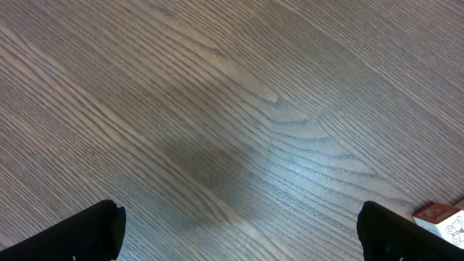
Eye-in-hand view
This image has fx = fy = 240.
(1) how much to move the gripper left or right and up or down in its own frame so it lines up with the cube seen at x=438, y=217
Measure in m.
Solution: 0.199 metres to the right and 0.102 metres down
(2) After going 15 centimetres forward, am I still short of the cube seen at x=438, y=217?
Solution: No
